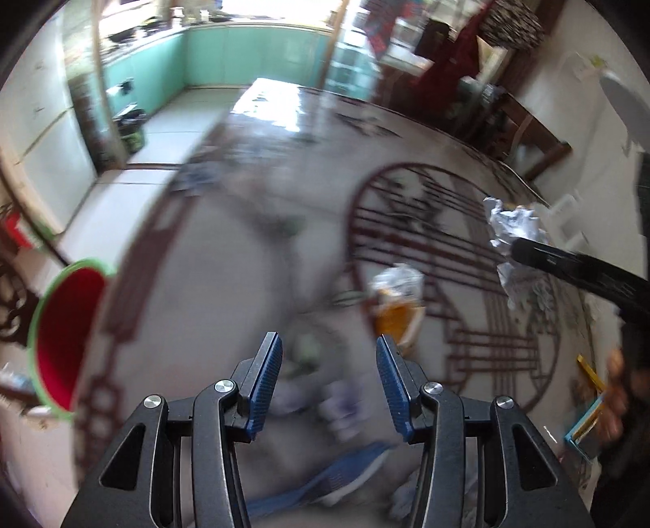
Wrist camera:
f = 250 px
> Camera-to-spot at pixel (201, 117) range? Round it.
I'd say 157 cm.
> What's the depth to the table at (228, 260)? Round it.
Approximately 23 cm.
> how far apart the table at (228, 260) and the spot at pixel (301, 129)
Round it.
I get 27 cm.
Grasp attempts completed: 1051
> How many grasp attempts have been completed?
1051 grasp attempts have been completed.
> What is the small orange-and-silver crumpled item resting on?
It is resting on the large patterned table.
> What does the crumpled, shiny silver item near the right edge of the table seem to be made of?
It seems to be made of metal foil.
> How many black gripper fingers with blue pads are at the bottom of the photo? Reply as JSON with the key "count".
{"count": 2}
